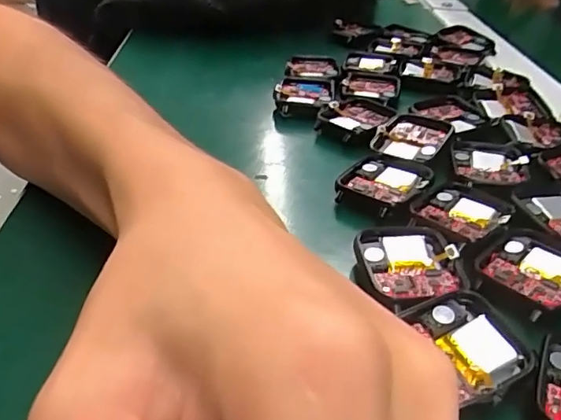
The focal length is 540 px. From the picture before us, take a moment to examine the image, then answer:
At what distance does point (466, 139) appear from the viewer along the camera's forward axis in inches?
11.62

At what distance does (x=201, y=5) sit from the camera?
444 millimetres

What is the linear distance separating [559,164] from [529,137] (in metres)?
0.035

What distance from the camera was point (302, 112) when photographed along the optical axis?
33.1 cm

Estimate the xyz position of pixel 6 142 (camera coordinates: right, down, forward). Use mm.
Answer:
(-127, -31, 251)

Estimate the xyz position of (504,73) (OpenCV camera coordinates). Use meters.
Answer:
(0.157, -0.095, 0.375)

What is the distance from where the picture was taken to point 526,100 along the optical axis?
34.0 cm

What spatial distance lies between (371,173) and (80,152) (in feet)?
0.448

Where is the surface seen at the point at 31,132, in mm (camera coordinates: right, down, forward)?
(-106, -33, 230)

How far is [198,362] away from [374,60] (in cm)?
34.4

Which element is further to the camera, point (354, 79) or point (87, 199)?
point (354, 79)

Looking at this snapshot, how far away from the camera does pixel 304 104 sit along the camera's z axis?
332 mm

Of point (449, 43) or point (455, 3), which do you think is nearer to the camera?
point (449, 43)

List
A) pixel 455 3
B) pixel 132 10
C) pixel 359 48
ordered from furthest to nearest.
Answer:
pixel 455 3 > pixel 132 10 > pixel 359 48

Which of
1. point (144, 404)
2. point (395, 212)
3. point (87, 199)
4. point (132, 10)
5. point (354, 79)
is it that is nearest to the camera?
point (144, 404)

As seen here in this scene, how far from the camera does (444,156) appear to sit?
0.899ft

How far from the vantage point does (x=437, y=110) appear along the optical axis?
32.7 centimetres

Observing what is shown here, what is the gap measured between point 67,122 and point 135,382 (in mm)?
133

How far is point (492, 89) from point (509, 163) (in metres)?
0.088

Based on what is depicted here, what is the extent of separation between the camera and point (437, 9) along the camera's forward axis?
22.38 inches

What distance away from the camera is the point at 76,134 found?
0.199 metres

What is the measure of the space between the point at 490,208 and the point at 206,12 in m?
0.306

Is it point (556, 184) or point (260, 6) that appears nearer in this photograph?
point (556, 184)
